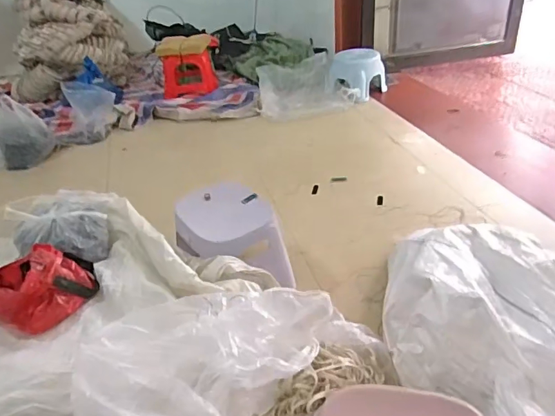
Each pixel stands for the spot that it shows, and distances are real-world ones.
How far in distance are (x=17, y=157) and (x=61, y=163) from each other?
0.627 feet

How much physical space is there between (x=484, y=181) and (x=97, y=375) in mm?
1379

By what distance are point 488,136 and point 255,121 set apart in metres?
1.11

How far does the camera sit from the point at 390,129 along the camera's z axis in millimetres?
2074

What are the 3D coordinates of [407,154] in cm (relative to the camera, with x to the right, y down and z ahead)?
(52.9, -21.9, 190.3)

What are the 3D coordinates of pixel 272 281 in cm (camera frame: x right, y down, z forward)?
(-1.3, 18.6, 116.8)

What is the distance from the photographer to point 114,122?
2.37 m

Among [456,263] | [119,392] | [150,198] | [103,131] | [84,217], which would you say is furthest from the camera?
[103,131]

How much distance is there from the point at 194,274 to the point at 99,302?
22.9cm

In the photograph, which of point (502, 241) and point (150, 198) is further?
point (150, 198)

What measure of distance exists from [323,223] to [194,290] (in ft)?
2.19

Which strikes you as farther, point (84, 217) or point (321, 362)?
point (84, 217)

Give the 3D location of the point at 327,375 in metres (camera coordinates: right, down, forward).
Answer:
(0.095, 0.323, 0.896)

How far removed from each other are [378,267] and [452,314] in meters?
0.46

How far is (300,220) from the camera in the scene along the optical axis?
1.62 meters

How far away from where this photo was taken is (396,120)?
2125mm

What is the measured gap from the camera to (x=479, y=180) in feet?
5.35

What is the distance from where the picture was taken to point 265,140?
7.331ft

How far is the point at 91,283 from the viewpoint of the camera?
1.07 meters

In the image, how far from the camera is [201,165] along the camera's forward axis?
209.0 cm

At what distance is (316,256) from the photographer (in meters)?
1.50

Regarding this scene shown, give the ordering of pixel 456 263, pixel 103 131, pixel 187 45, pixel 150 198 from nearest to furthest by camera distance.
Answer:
pixel 456 263
pixel 150 198
pixel 103 131
pixel 187 45

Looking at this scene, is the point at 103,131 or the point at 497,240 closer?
the point at 497,240
